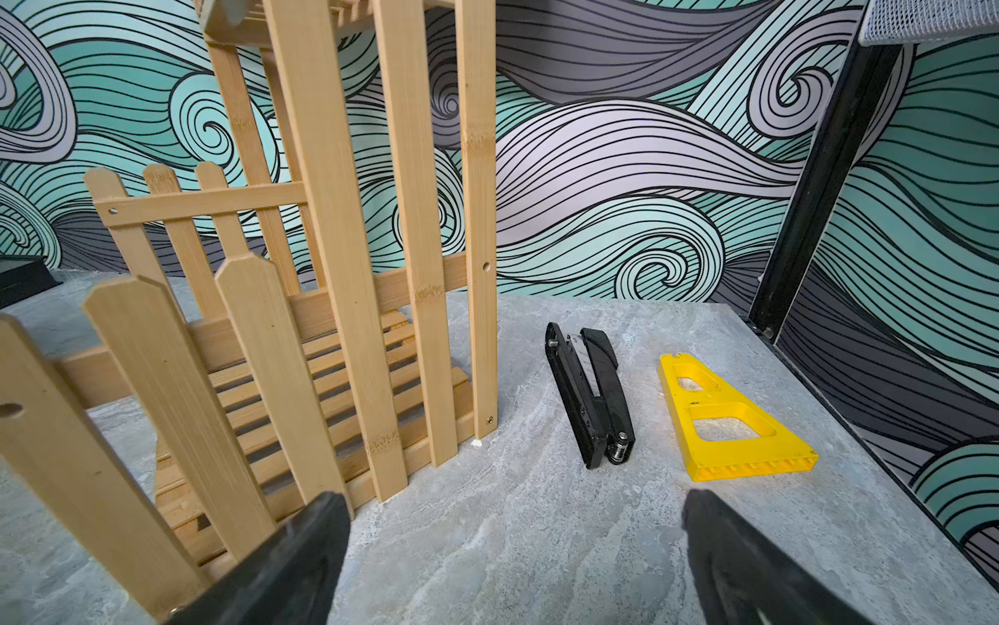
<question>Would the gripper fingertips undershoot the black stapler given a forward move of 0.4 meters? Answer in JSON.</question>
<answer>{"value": false}</answer>
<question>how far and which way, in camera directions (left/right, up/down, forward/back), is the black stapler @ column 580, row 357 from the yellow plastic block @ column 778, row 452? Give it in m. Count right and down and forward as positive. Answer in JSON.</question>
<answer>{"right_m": -0.126, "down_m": -0.054, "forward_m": 0.083}</answer>
